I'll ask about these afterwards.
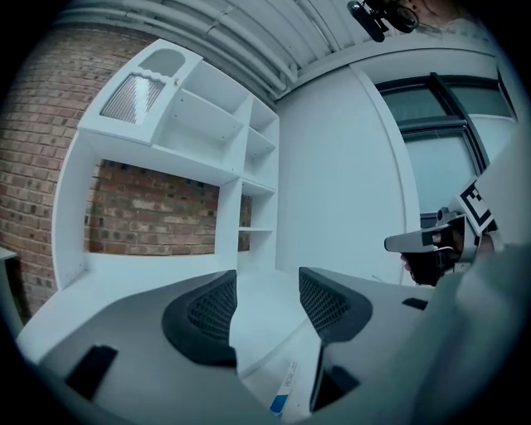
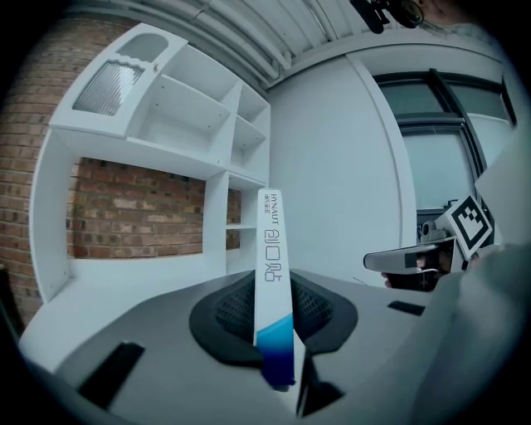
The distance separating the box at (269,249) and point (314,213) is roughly 86.9 centimetres.
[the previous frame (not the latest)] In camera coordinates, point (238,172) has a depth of 60.3 centimetres.
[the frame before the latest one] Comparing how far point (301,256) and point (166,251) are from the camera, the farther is point (301,256).
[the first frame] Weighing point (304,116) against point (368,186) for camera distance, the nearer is point (368,186).
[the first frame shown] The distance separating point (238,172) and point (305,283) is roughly 59.9 centimetres.
